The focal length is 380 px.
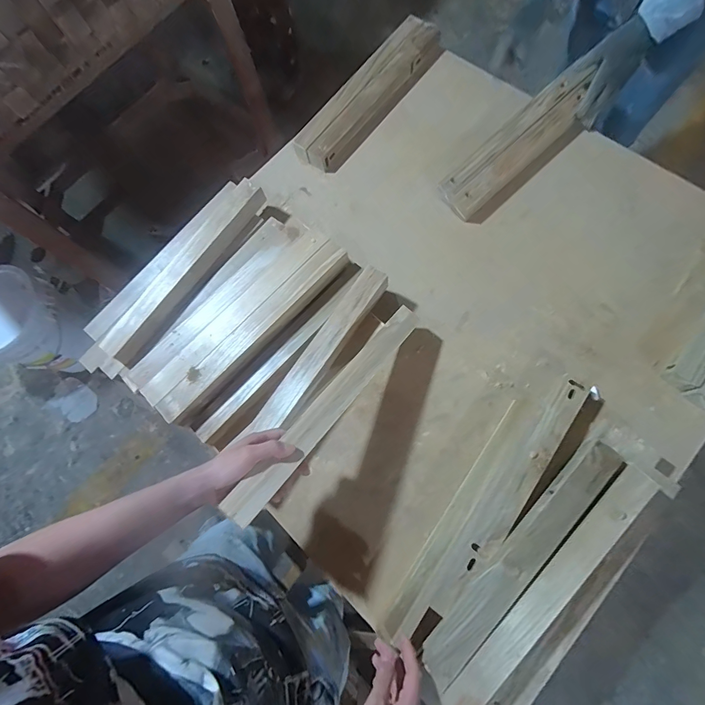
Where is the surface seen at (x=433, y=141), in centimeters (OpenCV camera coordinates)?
(18.6, -48.2, 87.4)

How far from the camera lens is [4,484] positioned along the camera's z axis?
4.996 ft

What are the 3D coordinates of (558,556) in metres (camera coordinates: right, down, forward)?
(0.303, 0.301, 0.565)

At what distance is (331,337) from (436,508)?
355 mm

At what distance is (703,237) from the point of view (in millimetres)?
761

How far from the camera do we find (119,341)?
740mm

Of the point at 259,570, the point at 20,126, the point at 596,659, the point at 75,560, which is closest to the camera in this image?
the point at 75,560

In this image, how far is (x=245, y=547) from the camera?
2.218 ft

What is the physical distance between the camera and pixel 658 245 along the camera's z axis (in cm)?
76.4

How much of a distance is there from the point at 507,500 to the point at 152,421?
1345mm

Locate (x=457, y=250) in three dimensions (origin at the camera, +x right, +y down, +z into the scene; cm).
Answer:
(22.1, -21.5, 80.8)

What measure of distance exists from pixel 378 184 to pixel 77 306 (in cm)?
160.5

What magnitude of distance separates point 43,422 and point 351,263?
5.267 feet

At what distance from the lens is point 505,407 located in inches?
28.13

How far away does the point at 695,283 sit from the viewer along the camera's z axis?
2.401 ft

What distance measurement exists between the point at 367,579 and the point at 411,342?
43.2 centimetres

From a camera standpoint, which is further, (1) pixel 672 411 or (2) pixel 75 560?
(1) pixel 672 411

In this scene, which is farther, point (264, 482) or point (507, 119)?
point (507, 119)

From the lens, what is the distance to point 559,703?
44.73 inches

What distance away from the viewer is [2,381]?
5.658 feet

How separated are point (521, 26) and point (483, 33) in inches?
48.62

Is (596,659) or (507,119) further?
(596,659)

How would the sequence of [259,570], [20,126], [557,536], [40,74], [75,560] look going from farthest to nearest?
1. [20,126]
2. [40,74]
3. [259,570]
4. [557,536]
5. [75,560]
